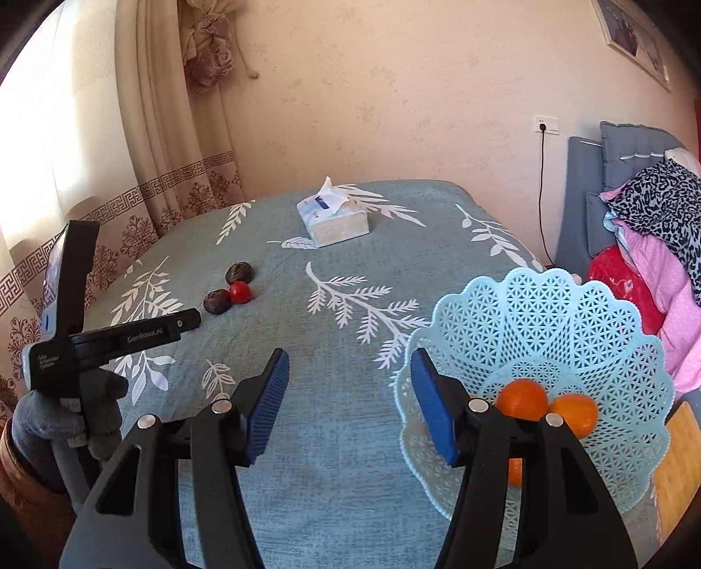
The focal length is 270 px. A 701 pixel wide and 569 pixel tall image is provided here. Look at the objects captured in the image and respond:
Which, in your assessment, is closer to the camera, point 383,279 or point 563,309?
point 563,309

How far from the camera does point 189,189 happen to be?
31.01 inches

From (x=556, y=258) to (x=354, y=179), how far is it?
50.36 inches

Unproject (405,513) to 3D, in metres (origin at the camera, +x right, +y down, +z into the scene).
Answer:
(0.036, 0.140, 0.120)

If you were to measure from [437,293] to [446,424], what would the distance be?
9.24 inches

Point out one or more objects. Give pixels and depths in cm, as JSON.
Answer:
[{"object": "pale blue lattice plastic basket", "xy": [569, 315], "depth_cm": 17.8}]

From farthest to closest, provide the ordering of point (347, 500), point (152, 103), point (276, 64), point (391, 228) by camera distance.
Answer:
point (276, 64), point (152, 103), point (391, 228), point (347, 500)

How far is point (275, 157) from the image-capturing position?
1.094m

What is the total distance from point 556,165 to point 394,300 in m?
1.429

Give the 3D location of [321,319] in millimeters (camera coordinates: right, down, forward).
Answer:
(-28, 35, 288)

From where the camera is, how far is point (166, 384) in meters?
0.233

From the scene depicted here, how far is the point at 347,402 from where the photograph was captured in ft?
0.663

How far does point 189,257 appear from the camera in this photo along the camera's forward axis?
0.482 meters

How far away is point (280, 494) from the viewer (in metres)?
0.140

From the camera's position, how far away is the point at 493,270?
0.296 m

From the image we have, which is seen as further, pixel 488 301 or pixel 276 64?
pixel 276 64

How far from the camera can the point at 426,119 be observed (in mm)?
974

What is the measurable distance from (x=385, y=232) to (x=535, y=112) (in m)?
1.231
